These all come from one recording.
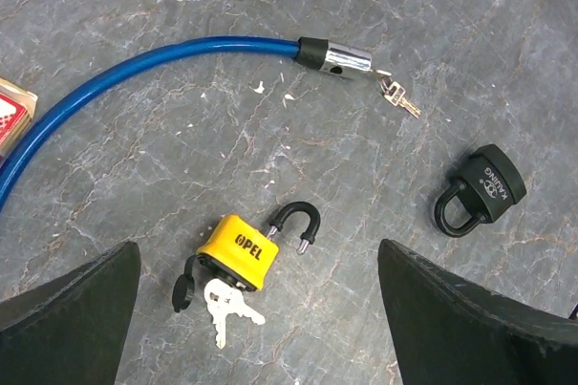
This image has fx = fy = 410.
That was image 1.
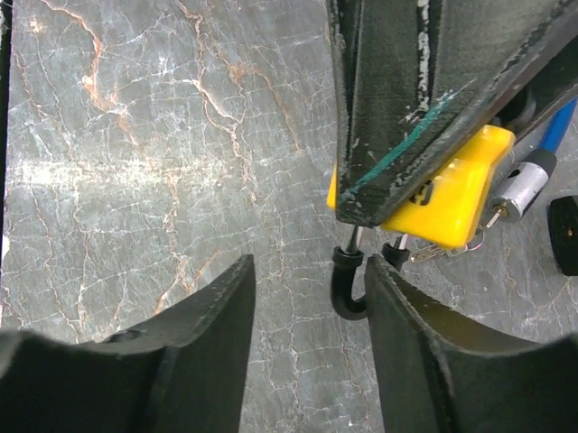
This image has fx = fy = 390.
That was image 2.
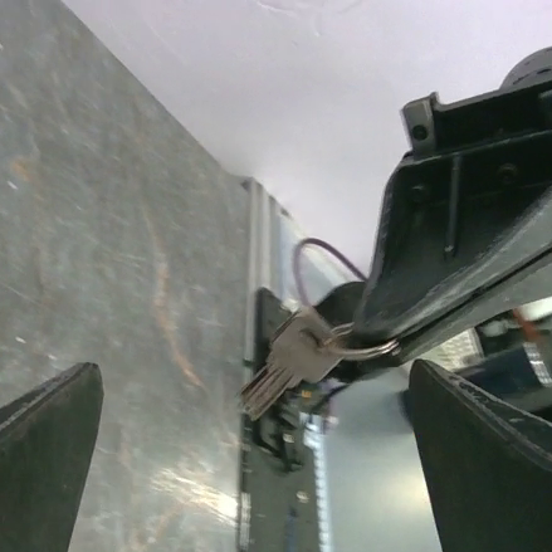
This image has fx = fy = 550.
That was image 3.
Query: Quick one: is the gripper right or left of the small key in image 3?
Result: Left.
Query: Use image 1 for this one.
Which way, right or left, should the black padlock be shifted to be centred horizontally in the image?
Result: Left.
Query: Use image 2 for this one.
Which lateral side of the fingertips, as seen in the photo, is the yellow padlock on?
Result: Right.
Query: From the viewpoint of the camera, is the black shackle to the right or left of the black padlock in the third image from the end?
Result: Left.
